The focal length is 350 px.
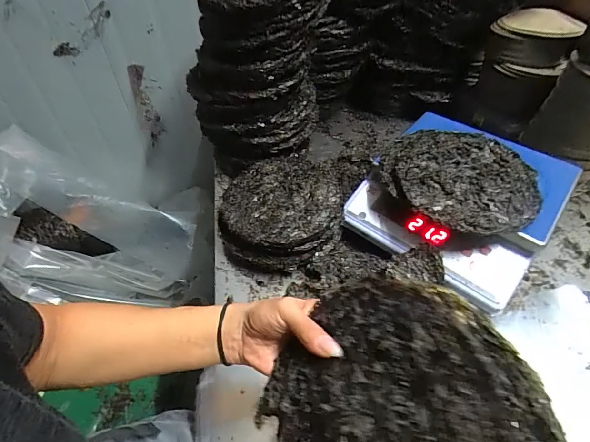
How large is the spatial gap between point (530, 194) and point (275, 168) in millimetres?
414

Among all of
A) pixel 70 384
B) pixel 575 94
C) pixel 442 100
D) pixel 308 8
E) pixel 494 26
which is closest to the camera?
pixel 70 384

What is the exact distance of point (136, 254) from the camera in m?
0.888

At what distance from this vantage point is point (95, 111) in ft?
3.248

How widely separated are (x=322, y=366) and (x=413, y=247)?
0.313 m

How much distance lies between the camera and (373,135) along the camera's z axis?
86.2cm

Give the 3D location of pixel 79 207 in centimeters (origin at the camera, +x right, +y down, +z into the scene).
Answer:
(-51.1, -3.1, 81.6)

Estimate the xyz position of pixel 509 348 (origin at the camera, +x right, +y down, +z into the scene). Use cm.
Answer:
(14.0, 8.4, 23.9)

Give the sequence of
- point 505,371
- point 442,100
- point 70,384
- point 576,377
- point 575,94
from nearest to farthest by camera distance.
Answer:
point 505,371 < point 70,384 < point 576,377 < point 575,94 < point 442,100

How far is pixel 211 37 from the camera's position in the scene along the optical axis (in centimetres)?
61.4

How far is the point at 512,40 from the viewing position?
692 millimetres

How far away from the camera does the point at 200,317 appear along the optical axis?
0.383m

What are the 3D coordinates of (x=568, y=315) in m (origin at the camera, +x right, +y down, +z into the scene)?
(0.401, 0.138, 0.537)

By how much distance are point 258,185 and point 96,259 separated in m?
0.657

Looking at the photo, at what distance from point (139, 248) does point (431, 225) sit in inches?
27.21

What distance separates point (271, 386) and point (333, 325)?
3.30 inches

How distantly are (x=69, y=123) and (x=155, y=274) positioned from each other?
505 millimetres

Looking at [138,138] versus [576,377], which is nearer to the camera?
[576,377]

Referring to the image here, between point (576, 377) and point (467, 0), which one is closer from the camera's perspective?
point (576, 377)

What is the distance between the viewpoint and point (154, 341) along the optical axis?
1.209ft

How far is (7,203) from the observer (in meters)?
0.766

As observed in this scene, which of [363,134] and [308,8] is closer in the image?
[308,8]

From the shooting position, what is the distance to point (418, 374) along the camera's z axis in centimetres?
25.4
